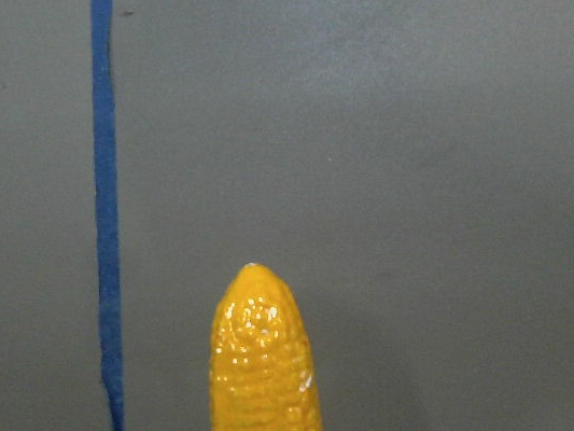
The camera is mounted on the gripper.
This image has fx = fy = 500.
Q: the depth at pixel 218,105? No need to be exact.
A: 0.21 metres.
Q: Does the gap between the lens and pixel 94,378 exceed 0.1 metres? (Y/N)
A: Y.
Q: what depth is pixel 467,209 at
No need to be exact.
A: 0.20 metres.
